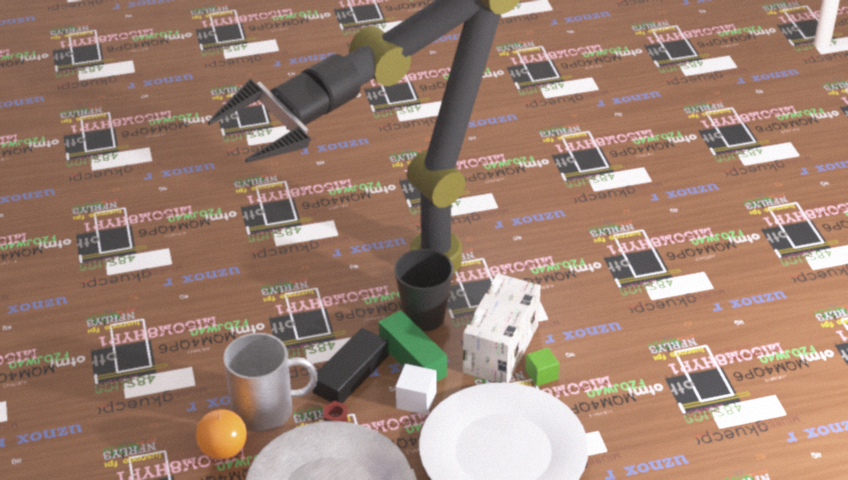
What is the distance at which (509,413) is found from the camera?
203.4 centimetres

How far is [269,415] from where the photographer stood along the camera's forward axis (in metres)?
2.00

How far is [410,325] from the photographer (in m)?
2.11

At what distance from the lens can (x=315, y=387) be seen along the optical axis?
6.745 ft

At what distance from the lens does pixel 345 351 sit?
2.08 meters

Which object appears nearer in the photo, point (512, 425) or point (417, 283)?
point (512, 425)

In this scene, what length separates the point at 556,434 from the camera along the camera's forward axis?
2.00 m

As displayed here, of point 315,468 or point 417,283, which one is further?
point 417,283

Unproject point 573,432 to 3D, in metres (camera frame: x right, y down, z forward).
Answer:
(0.197, 0.254, 1.997)

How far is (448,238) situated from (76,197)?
0.61 m

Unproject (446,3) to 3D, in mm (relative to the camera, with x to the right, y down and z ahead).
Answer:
(30, -312, 1999)

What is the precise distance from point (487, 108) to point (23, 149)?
768 mm

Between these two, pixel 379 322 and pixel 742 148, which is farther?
pixel 742 148

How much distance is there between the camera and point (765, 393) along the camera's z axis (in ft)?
6.77

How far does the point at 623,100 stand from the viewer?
100.90 inches

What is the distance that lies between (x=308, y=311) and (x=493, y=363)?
0.982ft

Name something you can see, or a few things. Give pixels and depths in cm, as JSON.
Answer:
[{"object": "cup", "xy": [424, 286], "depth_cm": 217.9}]

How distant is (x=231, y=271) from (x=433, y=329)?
325 millimetres
